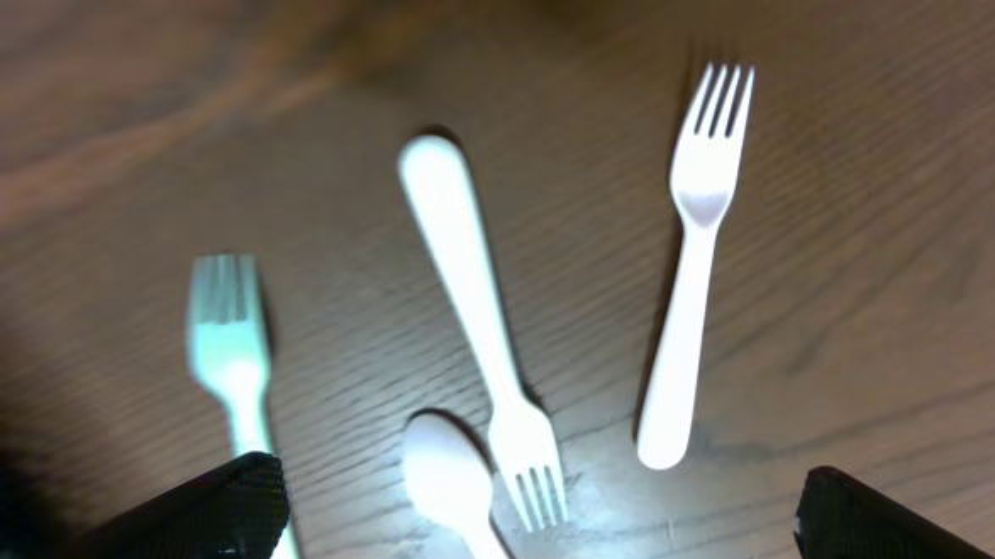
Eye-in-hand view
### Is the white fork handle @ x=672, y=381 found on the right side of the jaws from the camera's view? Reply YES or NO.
YES

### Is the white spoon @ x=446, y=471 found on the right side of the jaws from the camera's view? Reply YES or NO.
NO

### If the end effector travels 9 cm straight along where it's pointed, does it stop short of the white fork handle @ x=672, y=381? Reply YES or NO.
YES

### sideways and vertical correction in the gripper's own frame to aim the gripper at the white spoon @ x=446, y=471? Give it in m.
left 0.039 m, down 0.089 m

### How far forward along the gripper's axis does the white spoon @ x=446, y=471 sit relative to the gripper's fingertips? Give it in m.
0.108 m

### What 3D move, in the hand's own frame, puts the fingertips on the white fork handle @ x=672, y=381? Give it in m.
right 0.055 m, down 0.053 m, forward 0.122 m

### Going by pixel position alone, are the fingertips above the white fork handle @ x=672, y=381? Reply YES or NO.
NO

